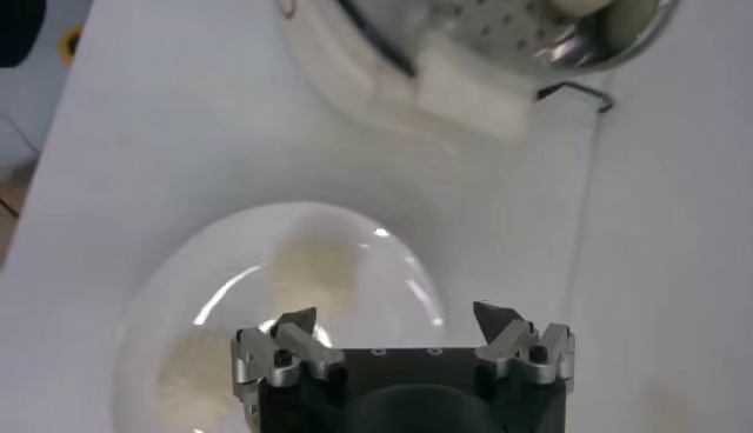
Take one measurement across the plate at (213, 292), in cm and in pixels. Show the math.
Real size: about 29.5 cm
Edge pixels: (116, 364), (409, 251)
Size in pixels = sqrt((409 - 116)^2 + (364 - 251)^2) = 314 px
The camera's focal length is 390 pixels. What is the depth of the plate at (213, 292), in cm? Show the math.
Depth = focal length * real size / size in pixels = 390 * 29.5 / 314 = 36.6 cm
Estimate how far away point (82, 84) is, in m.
0.33
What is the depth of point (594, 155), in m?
0.56
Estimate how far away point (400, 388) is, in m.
0.14
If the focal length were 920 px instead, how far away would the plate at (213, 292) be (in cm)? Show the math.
Depth = focal length * real size / size in pixels = 920 * 29.5 / 314 = 86.4 cm
